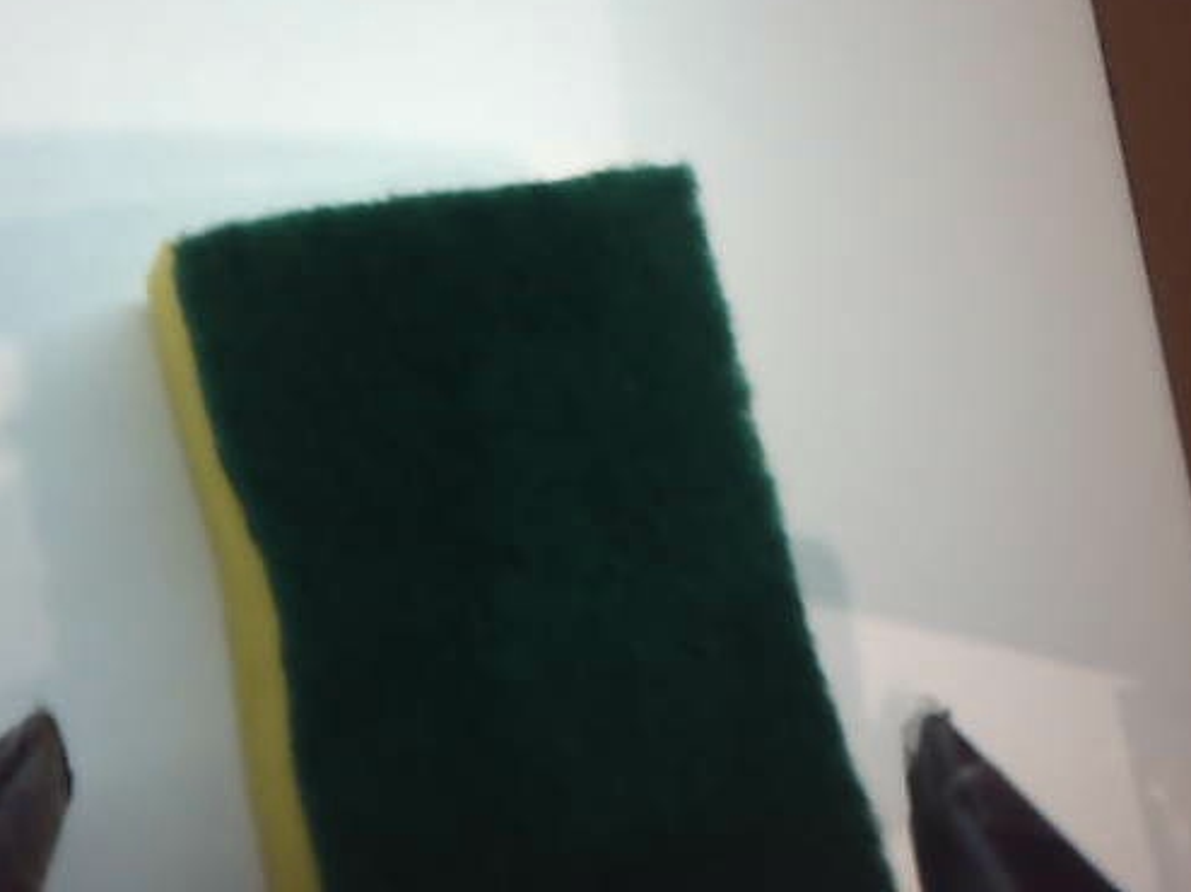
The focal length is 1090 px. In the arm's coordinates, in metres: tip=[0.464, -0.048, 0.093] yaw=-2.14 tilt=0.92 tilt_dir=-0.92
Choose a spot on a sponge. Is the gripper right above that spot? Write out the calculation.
Sponge: pixel (526, 669)
Spot straight below the gripper: (406, 742)
Gap right in the picture ≈ 0.013 m
Gap up in the picture ≈ 0.007 m
Picture right, in the arm's axes = (cos(yaw), sin(yaw)) = (cos(-2.14), sin(-2.14)) = (-0.539, -0.842)
Picture up, in the arm's axes = (-sin(yaw), cos(yaw)) = (0.842, -0.539)
Move = gap right · picture right + gap up · picture up = 0.013 · (-0.539, -0.842) + 0.007 · (0.842, -0.539) = (-0.001, -0.015) m
Goal = tip + move = (0.464, -0.048) + (-0.001, -0.015) = (0.463, -0.063) m
Length of the move = √((-0.001)² + (-0.015)²) = 0.015 m
Lined up (within 0.02 m)? 0.015 < 0.02, so yes
